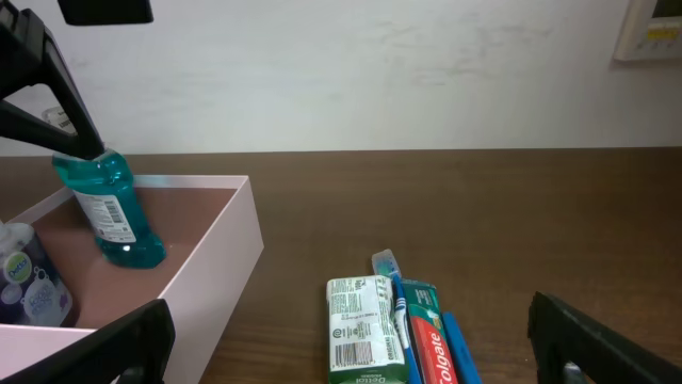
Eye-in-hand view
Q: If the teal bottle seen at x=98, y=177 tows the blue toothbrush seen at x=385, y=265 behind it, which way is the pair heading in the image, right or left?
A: Left.
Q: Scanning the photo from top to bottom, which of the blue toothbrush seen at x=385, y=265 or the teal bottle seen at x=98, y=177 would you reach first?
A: The teal bottle.
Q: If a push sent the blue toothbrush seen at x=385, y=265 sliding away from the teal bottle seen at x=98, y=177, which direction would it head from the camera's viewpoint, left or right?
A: Right.
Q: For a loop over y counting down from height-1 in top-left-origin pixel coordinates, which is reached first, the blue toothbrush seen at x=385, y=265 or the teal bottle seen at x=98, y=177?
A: The blue toothbrush.
